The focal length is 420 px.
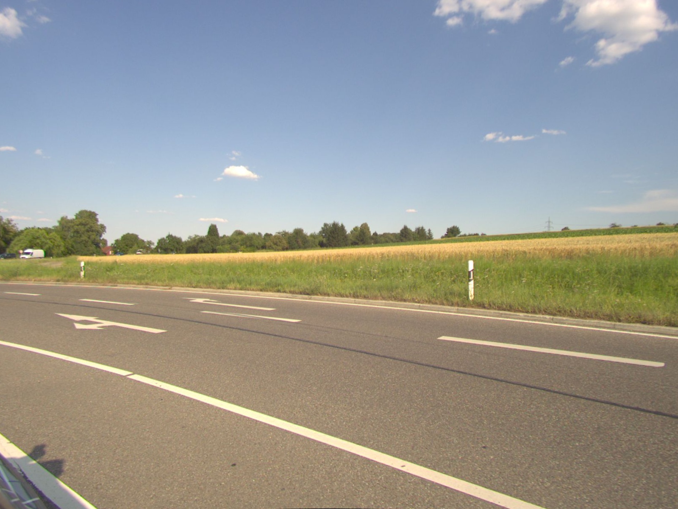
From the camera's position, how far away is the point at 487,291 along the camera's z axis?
9.93 m

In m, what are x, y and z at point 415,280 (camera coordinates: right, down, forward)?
(2.41, 0.79, 13.40)

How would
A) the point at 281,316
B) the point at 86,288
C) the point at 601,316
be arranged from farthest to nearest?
1. the point at 86,288
2. the point at 281,316
3. the point at 601,316

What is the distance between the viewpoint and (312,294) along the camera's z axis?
1262cm

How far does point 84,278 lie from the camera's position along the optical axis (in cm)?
2164

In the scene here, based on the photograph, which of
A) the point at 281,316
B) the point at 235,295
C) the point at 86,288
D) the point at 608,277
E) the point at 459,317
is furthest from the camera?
the point at 86,288

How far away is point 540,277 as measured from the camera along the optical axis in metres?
11.7

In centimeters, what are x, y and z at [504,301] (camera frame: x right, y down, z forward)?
(359, 99, 926)

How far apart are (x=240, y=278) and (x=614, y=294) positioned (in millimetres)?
12026

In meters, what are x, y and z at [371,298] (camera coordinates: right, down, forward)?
(0.87, 1.15, 11.39)

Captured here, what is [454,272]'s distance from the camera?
13963 mm

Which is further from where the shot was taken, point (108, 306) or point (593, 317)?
point (108, 306)

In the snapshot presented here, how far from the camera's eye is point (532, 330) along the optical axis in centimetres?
734

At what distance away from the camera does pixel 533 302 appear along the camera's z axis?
28.9 feet

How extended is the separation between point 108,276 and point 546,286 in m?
19.0

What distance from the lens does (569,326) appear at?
7.56 meters

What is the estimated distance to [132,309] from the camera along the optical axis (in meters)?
11.3

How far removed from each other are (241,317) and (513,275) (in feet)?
25.8

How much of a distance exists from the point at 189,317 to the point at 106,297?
7312mm

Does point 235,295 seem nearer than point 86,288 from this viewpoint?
Yes

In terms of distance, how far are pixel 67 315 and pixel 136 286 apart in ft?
27.2

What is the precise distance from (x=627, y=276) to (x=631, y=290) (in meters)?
0.67

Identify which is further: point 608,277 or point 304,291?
point 304,291
